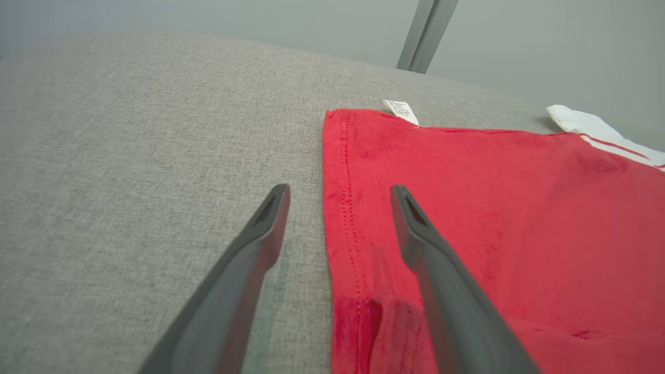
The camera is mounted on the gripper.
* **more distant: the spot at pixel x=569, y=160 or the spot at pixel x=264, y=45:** The spot at pixel x=264, y=45
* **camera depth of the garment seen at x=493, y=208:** 16.5cm
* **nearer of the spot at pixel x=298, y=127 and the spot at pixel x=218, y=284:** The spot at pixel x=218, y=284
